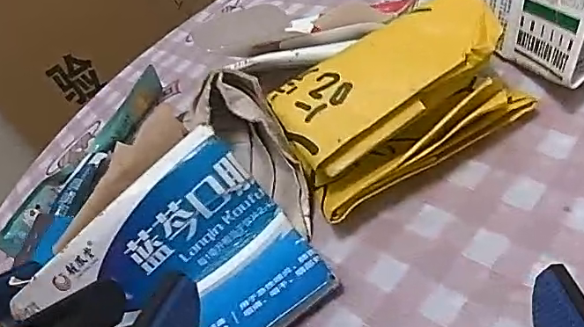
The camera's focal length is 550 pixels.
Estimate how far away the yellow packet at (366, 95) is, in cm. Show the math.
Physical size ~ 8.7 cm
Edges: (289, 143), (494, 17)
Size in pixels = sqrt((494 - 289)**2 + (143 - 17)**2) = 241 px
Depth = focal length * physical size / size in pixels = 550 * 8.7 / 241 = 19.9 cm
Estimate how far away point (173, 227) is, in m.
0.192
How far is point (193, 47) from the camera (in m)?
0.381
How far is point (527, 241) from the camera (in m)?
0.167
